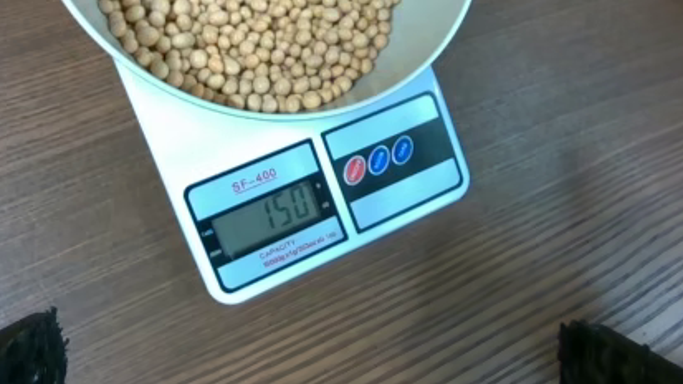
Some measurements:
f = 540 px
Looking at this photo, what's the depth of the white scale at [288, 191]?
10.5 inches
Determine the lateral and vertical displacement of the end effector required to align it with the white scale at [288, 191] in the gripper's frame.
left 0.7 inches / down 2.4 inches
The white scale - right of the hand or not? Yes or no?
no
